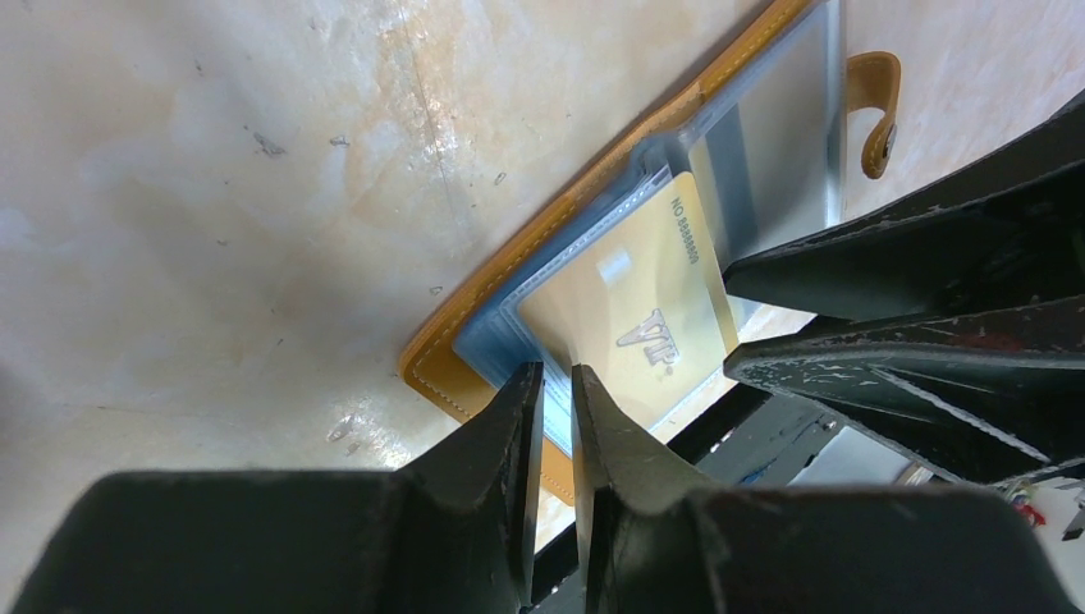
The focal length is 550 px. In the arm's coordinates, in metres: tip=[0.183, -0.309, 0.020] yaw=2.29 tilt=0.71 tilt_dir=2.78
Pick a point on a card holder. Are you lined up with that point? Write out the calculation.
Card holder: pixel (435, 371)
Going straight down, the gripper lands at: (551, 378)
Offset right in the picture ≈ -0.030 m
Offset up in the picture ≈ 0.013 m
Picture right, in the arm's axes = (cos(yaw), sin(yaw)) = (cos(2.29), sin(2.29)) = (-0.659, 0.752)
Picture up, in the arm's axes = (-sin(yaw), cos(yaw)) = (-0.752, -0.659)
Move = offset right × picture right + offset up × picture up = -0.030 × (-0.659, 0.752) + 0.013 × (-0.752, -0.659) = (0.010, -0.031) m
New position = tip + move = (0.183, -0.309) + (0.010, -0.031) = (0.193, -0.340) m
Length of the move = √(0.010² + (-0.031)²) = 0.033 m
Lined up (within 0.02 m)? 0.033 ≥ 0.02, so no
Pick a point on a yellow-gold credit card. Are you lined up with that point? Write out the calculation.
Yellow-gold credit card: pixel (627, 314)
Going straight down, the gripper lands at: (551, 378)
Offset right in the picture ≈ 0.022 m
Offset up in the picture ≈ 0.014 m
Picture right, in the arm's axes = (cos(yaw), sin(yaw)) = (cos(2.29), sin(2.29)) = (-0.659, 0.752)
Picture up, in the arm's axes = (-sin(yaw), cos(yaw)) = (-0.752, -0.659)
Move = offset right × picture right + offset up × picture up = 0.022 × (-0.659, 0.752) + 0.014 × (-0.752, -0.659) = (-0.025, 0.007) m
New position = tip + move = (0.183, -0.309) + (-0.025, 0.007) = (0.158, -0.302) m
Length of the move = √((-0.025)² + 0.007²) = 0.026 m
Lined up (within 0.02 m)? 0.026 ≥ 0.02, so no
